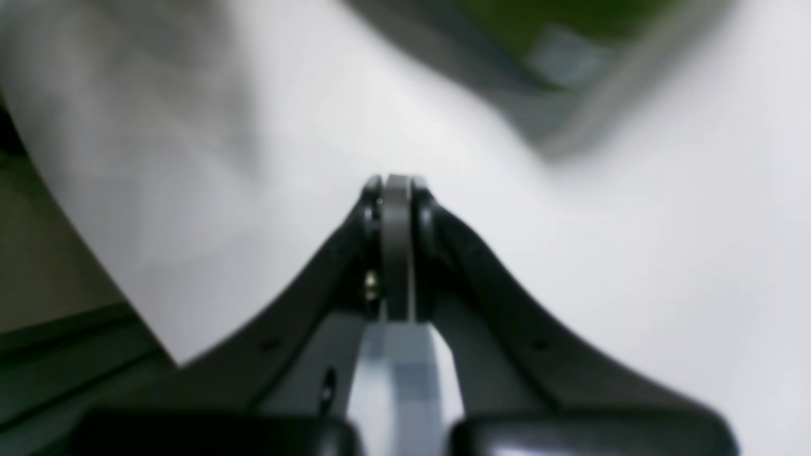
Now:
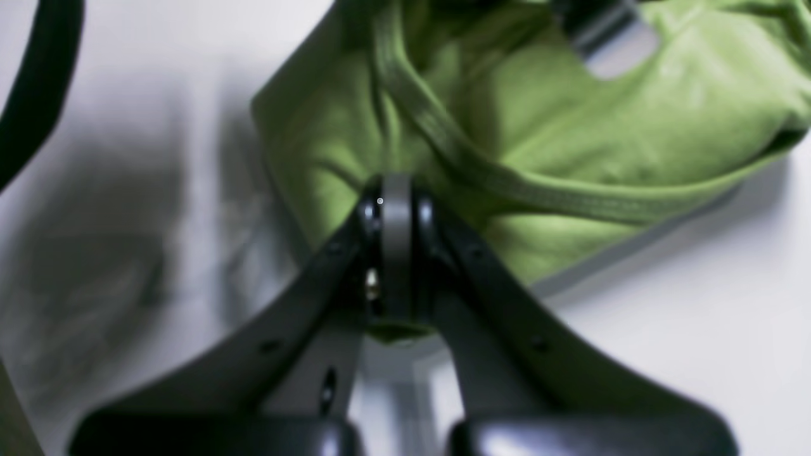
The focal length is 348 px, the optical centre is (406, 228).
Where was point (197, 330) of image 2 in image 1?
[235, 46]
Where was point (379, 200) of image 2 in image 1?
on the gripper
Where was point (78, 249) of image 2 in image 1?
out of view
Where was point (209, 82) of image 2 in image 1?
out of view
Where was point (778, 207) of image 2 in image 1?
out of view
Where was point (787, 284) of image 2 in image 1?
out of view
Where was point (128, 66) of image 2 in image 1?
out of view
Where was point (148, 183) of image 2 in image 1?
out of view
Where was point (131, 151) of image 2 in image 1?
out of view
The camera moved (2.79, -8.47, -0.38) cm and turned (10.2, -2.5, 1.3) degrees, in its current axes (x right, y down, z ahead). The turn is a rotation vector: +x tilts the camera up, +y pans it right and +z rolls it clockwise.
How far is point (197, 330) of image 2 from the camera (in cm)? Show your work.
Same point in image 1: (235, 46)
Lens distortion: small
With the camera's turn undone = (235, 46) rotated by (-10.2, 2.5, -1.3) degrees = (262, 125)
Shift in y = 125 - 330 = -205 px
Pixels from centre = 125 - 228 = -103 px
Depth = (focal length * move down - pixels from centre * move ahead) / shift = (348 * (-8.47) - (-103) * (-0.38)) / (-205) = (-2947.56 - 39.14) / (-205) = -2986.7 / (-205) = 14.6 cm
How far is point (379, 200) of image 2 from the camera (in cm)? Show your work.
Same point in image 1: it moves with the camera, so can't triangulate
Depth ~ 10.1 cm
